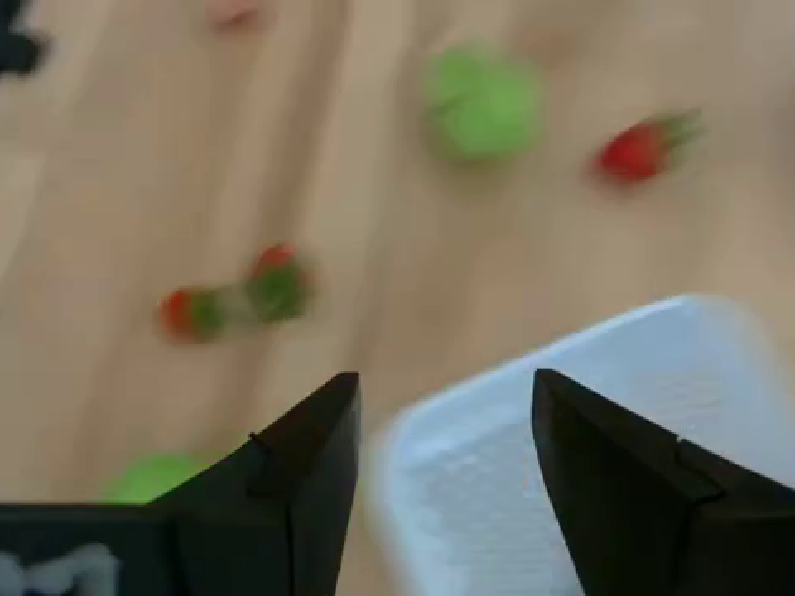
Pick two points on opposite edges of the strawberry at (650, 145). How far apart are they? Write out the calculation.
Physical span ≈ 3.0 cm
Endpoints: (638, 123), (664, 169)
Span in the image = sqrt((664 - 638)^2 + (169 - 123)^2) = 53 px
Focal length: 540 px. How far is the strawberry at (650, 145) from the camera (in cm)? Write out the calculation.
Depth = focal length * physical span / span in the image = 540 * 3.0 / 53 = 30.6 cm
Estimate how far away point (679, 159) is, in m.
0.334
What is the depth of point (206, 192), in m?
0.294
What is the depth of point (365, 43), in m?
0.334
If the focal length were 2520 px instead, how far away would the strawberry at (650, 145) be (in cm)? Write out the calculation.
Depth = focal length * physical span / span in the image = 2520 * 3.0 / 53 = 142.6 cm
